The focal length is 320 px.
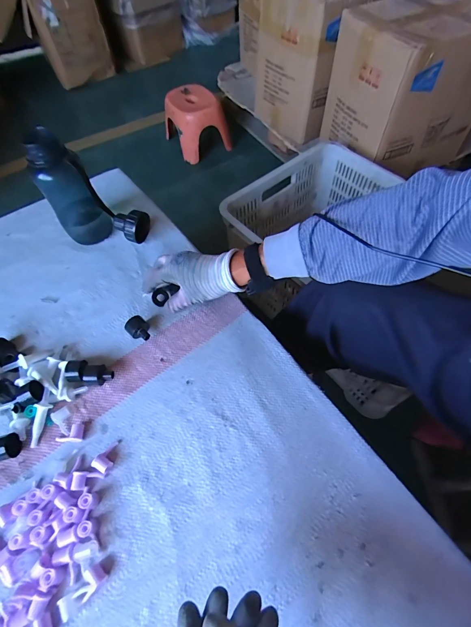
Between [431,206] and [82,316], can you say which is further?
[82,316]

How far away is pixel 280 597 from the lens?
1.056ft

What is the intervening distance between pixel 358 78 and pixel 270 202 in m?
0.420

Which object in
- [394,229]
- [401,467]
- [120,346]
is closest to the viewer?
[394,229]

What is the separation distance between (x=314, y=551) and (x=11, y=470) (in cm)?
38.0

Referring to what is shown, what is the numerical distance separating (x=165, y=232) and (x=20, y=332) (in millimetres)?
296

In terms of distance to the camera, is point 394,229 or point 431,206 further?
point 394,229

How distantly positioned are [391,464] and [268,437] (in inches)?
20.77

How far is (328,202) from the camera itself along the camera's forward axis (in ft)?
3.486

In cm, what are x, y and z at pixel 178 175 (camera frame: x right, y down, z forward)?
(-26.7, -65.1, 148.3)

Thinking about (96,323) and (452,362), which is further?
(96,323)

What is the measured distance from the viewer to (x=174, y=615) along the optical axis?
0.319 meters

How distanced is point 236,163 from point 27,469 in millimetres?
1408

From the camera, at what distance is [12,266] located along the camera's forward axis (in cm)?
59.5

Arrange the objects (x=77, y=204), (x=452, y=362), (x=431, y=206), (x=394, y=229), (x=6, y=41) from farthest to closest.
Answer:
(x=6, y=41)
(x=77, y=204)
(x=452, y=362)
(x=394, y=229)
(x=431, y=206)

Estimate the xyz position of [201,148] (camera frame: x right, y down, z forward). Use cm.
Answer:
(-16.0, -77.3, 147.3)

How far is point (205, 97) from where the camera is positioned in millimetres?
1495

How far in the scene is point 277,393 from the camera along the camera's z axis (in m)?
0.429

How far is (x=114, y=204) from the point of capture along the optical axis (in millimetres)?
677

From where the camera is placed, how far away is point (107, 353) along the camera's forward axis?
0.477 m

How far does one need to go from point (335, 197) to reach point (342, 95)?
30.2 centimetres

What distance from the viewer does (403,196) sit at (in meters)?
0.326

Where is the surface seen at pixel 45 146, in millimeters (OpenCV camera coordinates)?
(-286, -252, 475)
